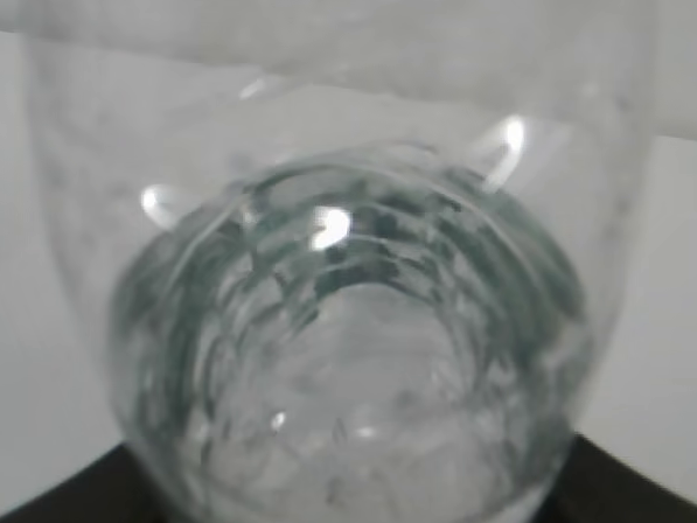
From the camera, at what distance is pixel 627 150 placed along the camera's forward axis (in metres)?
0.38

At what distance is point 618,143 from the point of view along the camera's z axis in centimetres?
38.4

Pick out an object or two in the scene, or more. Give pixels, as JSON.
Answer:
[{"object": "bottle", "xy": [340, 375]}]

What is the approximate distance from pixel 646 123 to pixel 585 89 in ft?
0.17

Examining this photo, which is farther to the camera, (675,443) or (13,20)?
(13,20)

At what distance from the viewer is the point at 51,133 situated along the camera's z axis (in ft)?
1.25

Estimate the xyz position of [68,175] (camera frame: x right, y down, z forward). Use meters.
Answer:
(-0.169, -0.052, 0.348)

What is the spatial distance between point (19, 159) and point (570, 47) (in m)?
0.37

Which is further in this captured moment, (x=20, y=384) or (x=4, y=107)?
(x=4, y=107)

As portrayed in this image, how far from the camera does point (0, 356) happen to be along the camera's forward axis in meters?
0.24

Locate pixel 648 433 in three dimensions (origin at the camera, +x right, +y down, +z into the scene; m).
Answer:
(0.115, 0.066, 0.222)

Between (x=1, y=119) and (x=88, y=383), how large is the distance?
0.26 meters

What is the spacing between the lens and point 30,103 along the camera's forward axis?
16.26 inches

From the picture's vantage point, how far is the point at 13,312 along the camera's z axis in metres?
0.27

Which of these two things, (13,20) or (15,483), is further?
(13,20)

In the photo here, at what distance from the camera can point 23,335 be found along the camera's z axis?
0.26 meters

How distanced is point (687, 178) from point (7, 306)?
39.0 cm

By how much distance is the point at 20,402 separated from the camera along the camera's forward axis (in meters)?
0.23
